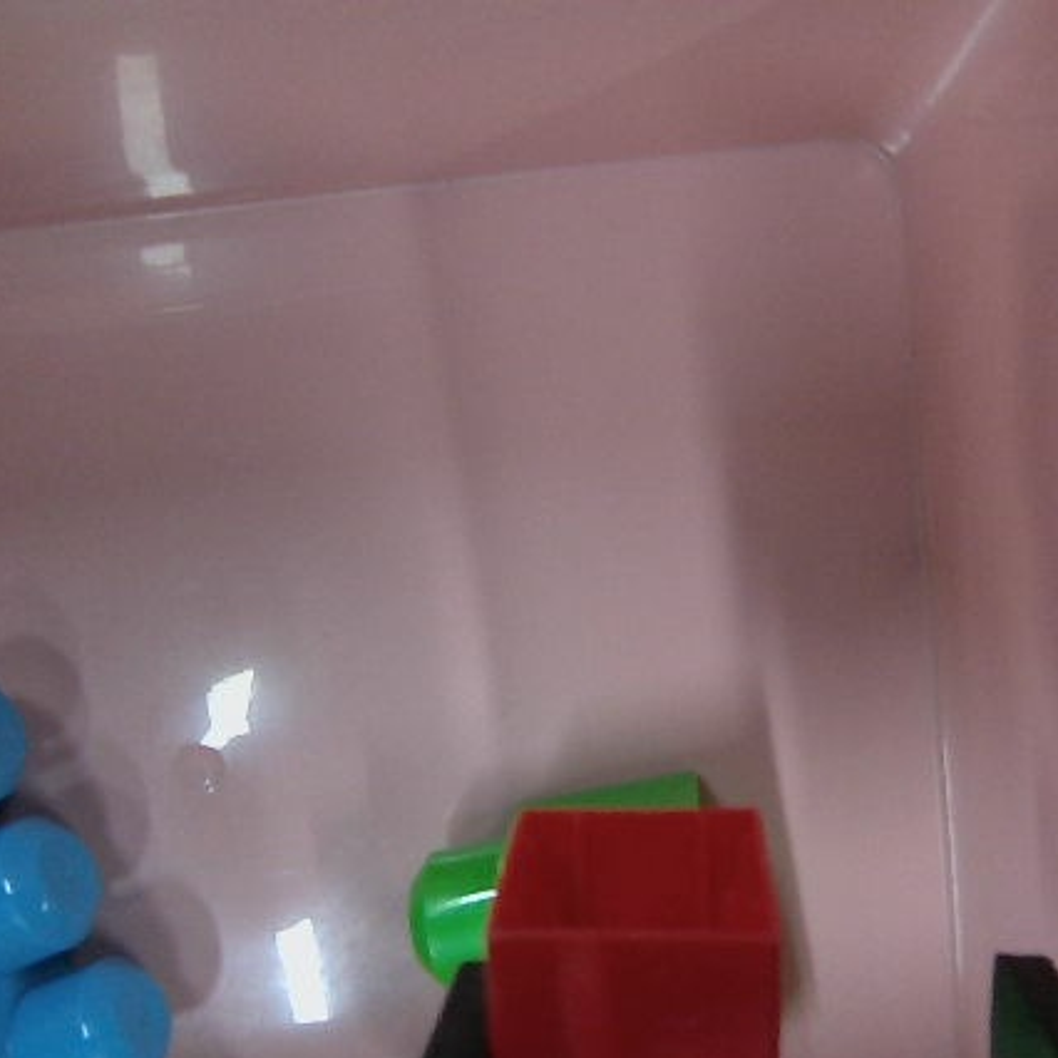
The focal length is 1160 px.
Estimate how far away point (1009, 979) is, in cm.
14.6
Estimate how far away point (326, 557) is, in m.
0.234
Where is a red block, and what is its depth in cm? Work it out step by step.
Pixel: (637, 937)
Endpoints: (488, 1000), (778, 1000)
Size in the image = 778 - 488 = 290 px
Actual size ≈ 3.5 cm
Depth = focal length · actual size / size in the image = 1160 · 3.5 / 290 = 14.0 cm
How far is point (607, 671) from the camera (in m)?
0.237
